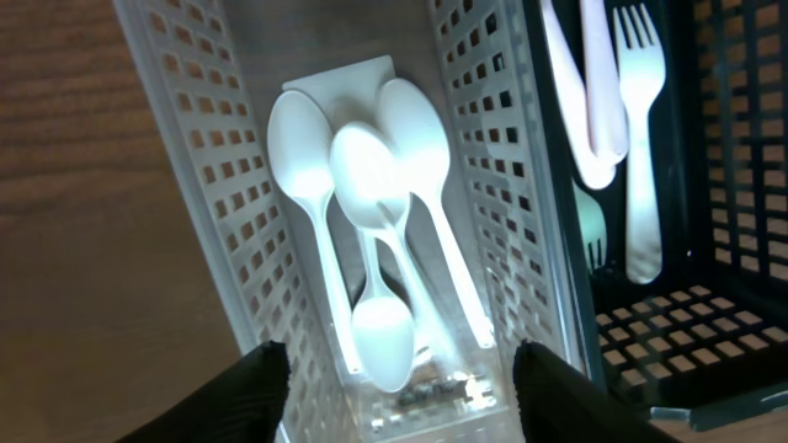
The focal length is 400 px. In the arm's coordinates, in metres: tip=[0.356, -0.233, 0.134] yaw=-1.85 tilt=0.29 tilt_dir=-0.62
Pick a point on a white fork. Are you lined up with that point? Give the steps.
White fork: pixel (642, 57)
Going straight down, the gripper lands at: (371, 238)
Error right in the picture ≈ 0.143 m
Error up in the picture ≈ 0.100 m
Picture right, in the arm's axes = (cos(yaw), sin(yaw)) = (cos(-1.85), sin(-1.85)) = (-0.276, -0.961)
Picture up, in the arm's axes = (-sin(yaw), cos(yaw)) = (0.961, -0.276)
Move = error right · picture right + error up · picture up = 0.143 · (-0.276, -0.961) + 0.100 · (0.961, -0.276) = (0.057, -0.165) m
Target = tip + move = (0.356, -0.233) + (0.057, -0.165) = (0.413, -0.398) m
Distance to move = √(0.057² + (-0.165)²) = 0.175 m
Lined up (within 0.02 m)? 0.175 ≥ 0.02, so no
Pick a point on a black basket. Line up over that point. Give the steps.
Black basket: pixel (687, 339)
Going straight down, the gripper lands at: (371, 238)
Error right in the picture ≈ 0.156 m
Error up in the picture ≈ -0.041 m
Picture right, in the arm's axes = (cos(yaw), sin(yaw)) = (cos(-1.85), sin(-1.85)) = (-0.276, -0.961)
Picture up, in the arm's axes = (-sin(yaw), cos(yaw)) = (0.961, -0.276)
Move = error right · picture right + error up · picture up = 0.156 · (-0.276, -0.961) + (-0.041) · (0.961, -0.276) = (-0.082, -0.139) m
Target = tip + move = (0.356, -0.233) + (-0.082, -0.139) = (0.274, -0.372) m
Distance to move = √((-0.082)² + (-0.139)²) = 0.161 m
Lined up before moving (within 0.02 m)? 0.161 ≥ 0.02, so no
